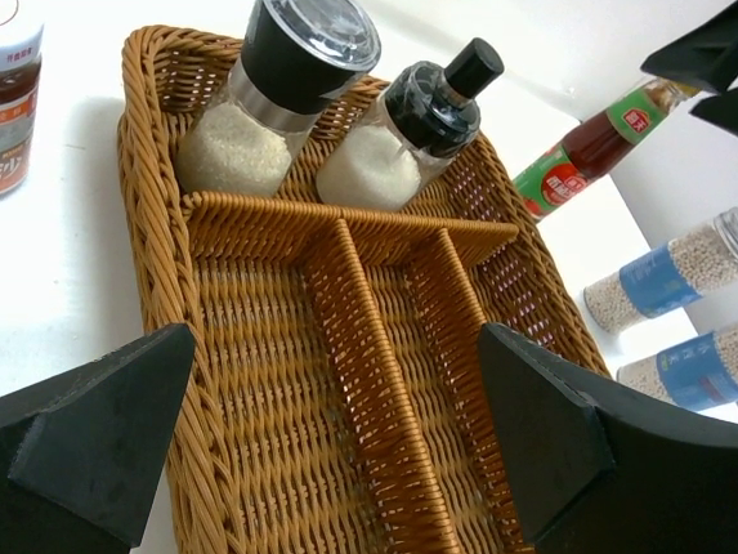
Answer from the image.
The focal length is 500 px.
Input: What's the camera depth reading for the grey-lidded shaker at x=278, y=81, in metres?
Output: 0.227
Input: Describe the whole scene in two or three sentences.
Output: A brown wicker basket with dividers sits on a white surface, with two clear shakers of pale granules in its far compartment and its nearer compartments looking empty. Around it are a jar at the left, a bottle of red sauce and two clear containers of pale grains with blue labels at the right. Dark gripper fingers reach in from the lower corners.
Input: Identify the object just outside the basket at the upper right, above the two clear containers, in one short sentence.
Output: It is a bottle of red sauce.
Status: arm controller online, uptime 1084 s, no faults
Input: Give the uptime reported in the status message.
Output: 1084 s
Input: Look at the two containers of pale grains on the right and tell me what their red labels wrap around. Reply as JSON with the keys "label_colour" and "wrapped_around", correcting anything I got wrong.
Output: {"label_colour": "blue, not red", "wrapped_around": "clear containers"}
